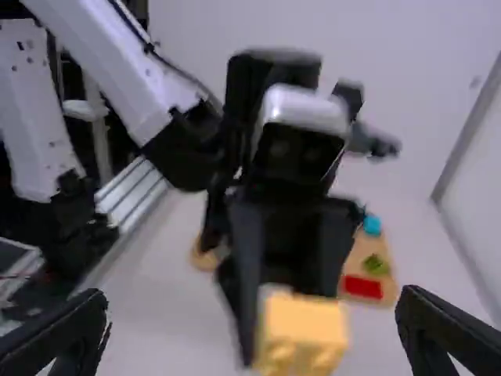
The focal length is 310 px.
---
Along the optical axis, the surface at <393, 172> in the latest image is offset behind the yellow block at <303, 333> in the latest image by 70.5 centimetres.
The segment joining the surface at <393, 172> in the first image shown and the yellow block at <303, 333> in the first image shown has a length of 80.0 centimetres.
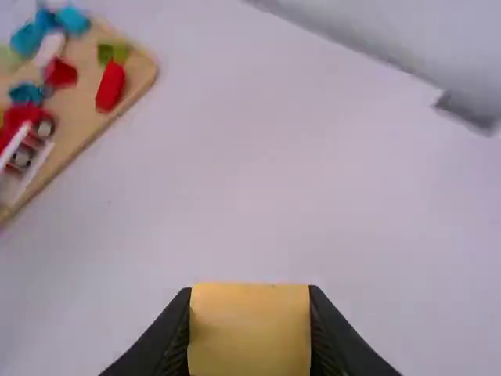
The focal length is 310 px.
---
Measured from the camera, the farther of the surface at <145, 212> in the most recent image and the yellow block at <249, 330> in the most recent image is the surface at <145, 212> in the most recent image.
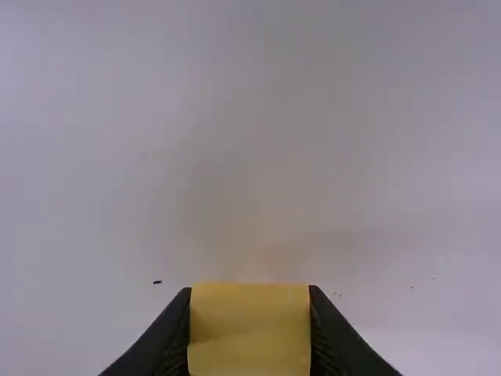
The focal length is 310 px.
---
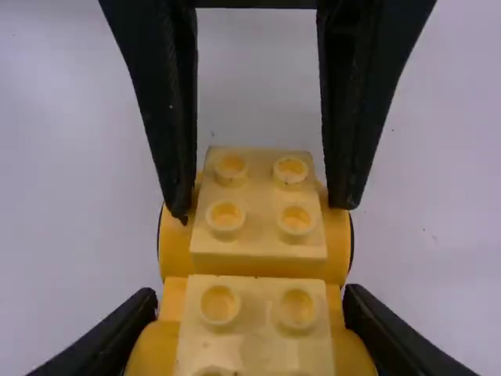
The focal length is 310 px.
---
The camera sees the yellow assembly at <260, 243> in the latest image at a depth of 7.1 centimetres.
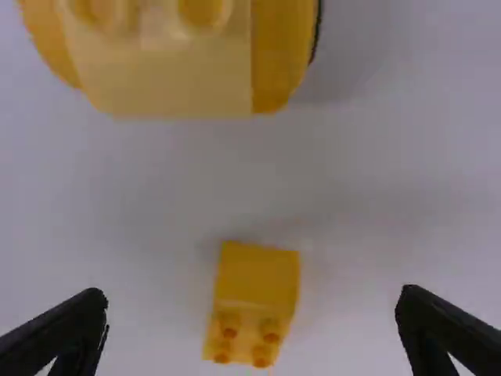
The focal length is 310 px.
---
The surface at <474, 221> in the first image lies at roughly 67.1 centimetres from the camera.
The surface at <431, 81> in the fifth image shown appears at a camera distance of 8.9 centimetres.
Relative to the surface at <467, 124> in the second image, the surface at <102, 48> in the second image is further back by 10.4 centimetres.
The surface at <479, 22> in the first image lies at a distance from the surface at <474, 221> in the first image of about 41.5 centimetres.
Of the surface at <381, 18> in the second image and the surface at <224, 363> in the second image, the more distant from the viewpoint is the surface at <381, 18> in the second image.
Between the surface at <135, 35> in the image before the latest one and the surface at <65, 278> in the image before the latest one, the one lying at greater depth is the surface at <65, 278> in the image before the latest one.
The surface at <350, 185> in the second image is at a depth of 32.6 centimetres.
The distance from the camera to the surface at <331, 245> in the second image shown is 30.4 centimetres.
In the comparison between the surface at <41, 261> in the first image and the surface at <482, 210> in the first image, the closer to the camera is the surface at <41, 261> in the first image.
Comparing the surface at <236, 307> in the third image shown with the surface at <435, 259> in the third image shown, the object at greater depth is the surface at <435, 259> in the third image shown.
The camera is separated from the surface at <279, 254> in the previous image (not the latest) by 7.0 centimetres.
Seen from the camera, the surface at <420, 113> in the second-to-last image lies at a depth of 17.5 centimetres.
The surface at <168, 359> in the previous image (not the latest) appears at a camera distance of 6.5 centimetres.
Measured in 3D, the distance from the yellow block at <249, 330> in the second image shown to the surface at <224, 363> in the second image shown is 1.1 centimetres.
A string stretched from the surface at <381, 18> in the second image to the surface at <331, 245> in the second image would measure 27.9 centimetres.
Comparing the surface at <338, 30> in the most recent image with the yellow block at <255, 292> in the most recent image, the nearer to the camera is the surface at <338, 30> in the most recent image.
